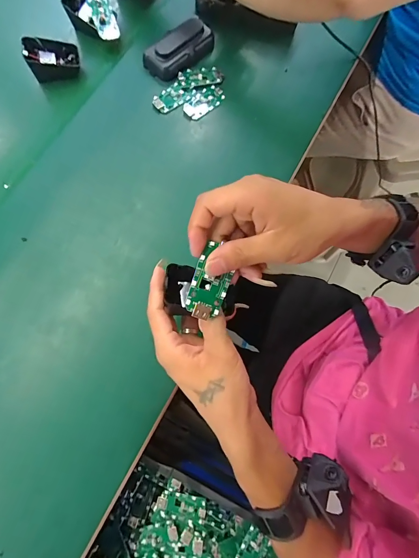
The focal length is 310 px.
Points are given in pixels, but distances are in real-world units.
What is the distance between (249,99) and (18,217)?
355 millimetres

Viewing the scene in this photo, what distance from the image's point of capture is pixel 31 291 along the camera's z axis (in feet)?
1.22

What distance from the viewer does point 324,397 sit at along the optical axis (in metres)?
0.42

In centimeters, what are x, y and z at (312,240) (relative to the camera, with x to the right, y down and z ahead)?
(7.9, -2.9, 23.9)

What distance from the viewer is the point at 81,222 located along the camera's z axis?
0.39 meters

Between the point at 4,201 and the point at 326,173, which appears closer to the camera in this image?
the point at 4,201

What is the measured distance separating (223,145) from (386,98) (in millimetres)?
408

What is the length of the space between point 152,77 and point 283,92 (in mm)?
192

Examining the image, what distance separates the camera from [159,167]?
414 mm

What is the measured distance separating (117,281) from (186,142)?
215 millimetres

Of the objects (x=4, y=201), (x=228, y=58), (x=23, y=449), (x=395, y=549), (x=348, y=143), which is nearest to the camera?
(x=395, y=549)

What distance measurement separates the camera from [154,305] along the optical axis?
274 mm

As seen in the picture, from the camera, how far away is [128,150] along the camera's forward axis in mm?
406

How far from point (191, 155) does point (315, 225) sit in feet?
0.83

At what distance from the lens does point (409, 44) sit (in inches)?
20.97

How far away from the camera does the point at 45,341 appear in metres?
0.36

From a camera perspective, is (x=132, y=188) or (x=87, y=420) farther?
(x=132, y=188)

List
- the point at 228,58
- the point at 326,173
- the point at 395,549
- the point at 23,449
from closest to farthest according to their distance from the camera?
1. the point at 395,549
2. the point at 23,449
3. the point at 228,58
4. the point at 326,173

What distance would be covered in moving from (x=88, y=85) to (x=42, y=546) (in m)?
0.56

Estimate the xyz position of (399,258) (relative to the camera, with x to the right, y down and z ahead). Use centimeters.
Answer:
(17.5, -1.9, 28.8)

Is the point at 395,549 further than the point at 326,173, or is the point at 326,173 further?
the point at 326,173

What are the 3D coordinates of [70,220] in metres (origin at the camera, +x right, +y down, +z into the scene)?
(-0.172, -0.072, 0.387)

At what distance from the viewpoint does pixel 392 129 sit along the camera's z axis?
2.116 ft
